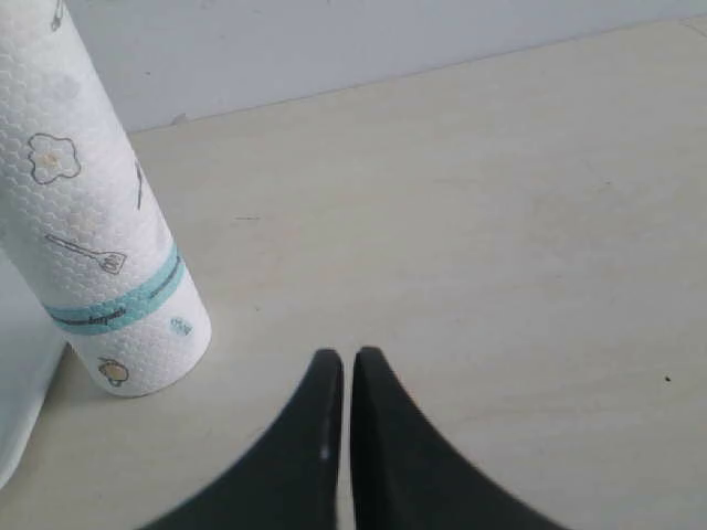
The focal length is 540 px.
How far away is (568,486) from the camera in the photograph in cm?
24.4

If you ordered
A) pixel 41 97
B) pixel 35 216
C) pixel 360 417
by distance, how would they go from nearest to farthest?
pixel 360 417, pixel 41 97, pixel 35 216

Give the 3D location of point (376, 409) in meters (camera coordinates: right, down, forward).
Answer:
(0.004, 0.027, 0.089)

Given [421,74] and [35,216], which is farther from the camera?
[421,74]

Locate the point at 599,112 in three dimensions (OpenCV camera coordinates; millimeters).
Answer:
(220, -116, 489)

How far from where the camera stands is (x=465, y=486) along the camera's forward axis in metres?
0.068

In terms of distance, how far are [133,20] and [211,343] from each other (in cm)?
41.6

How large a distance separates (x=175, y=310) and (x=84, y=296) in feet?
0.168

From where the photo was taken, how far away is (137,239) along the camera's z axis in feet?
0.963

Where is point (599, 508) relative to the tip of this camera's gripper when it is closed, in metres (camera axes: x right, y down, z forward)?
(0.106, 0.082, 0.114)

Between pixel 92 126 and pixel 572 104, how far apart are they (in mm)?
418

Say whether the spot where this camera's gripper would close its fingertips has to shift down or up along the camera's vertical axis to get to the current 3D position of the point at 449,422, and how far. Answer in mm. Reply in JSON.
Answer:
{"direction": "down", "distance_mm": 60}

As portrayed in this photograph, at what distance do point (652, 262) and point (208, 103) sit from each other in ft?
1.691

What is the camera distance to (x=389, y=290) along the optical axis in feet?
1.196

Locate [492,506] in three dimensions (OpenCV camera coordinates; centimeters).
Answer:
(1.6, 3.1, 6.4)

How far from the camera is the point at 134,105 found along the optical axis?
66.1 centimetres

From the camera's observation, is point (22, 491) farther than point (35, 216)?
Yes

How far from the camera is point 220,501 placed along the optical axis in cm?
6.3

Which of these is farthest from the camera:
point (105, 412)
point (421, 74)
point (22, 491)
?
point (421, 74)

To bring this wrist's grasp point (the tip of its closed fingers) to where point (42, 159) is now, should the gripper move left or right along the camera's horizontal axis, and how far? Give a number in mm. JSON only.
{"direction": "left", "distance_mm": 139}

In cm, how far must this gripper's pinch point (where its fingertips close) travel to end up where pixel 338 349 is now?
21.6

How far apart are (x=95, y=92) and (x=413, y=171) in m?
0.275

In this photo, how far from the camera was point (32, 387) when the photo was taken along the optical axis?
13.85 inches

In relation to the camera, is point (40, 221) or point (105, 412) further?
point (105, 412)

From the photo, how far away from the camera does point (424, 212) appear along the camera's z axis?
426 mm

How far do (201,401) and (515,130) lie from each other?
35.0 cm

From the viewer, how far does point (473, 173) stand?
0.453 metres
